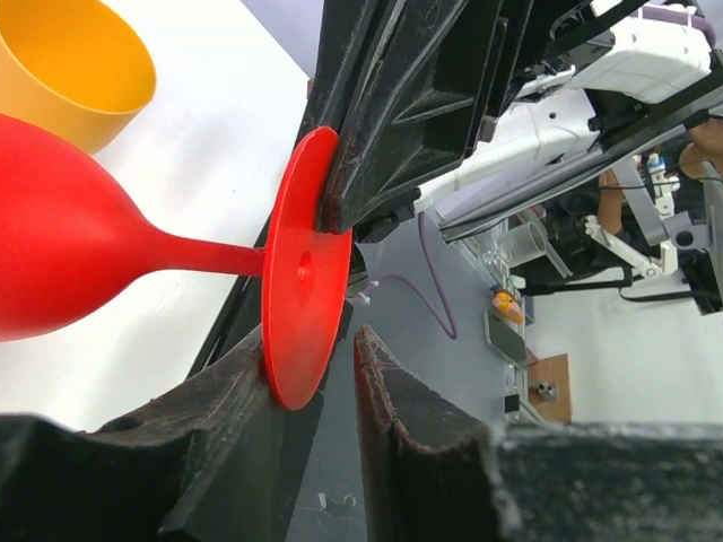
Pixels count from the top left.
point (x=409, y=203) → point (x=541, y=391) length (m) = 2.54
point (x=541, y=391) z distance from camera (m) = 2.74
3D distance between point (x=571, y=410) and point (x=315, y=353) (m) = 2.75
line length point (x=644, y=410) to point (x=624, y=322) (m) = 0.48
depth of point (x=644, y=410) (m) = 2.32
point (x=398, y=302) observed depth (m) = 0.71
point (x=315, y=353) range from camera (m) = 0.14
